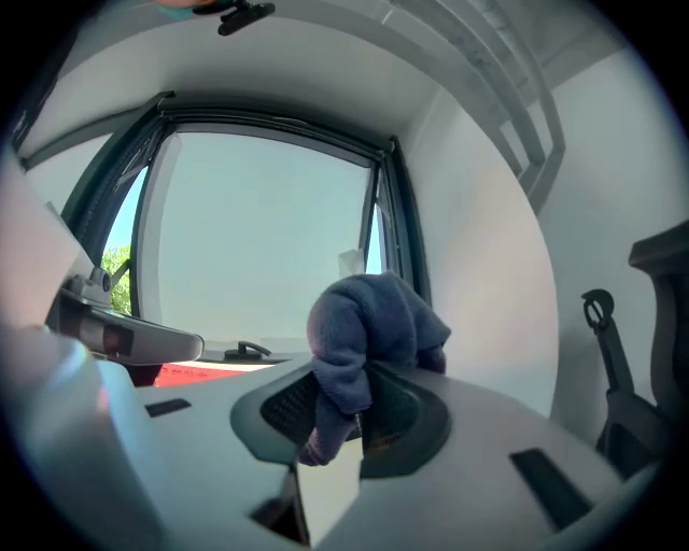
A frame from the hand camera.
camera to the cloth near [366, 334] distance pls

8.5 cm

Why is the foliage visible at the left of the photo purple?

The foliage is green, not purple.

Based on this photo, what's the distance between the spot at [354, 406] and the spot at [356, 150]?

64.0 cm

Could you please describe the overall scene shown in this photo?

A wide, rounded camera view shows a pale interior with a gripper in the foreground and a bunched grey-blue cloth at its jaws. Behind it is a dark-framed opening mostly filled by a pale panel, with some greenery and sky visible beside it. A dark object with a hooked top stands on the right.

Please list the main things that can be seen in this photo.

Gripper, bunched cloth, dark-framed opening, pale walls, green foliage

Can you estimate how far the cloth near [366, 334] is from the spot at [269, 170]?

59.5 cm

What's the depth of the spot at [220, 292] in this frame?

43.1 cm

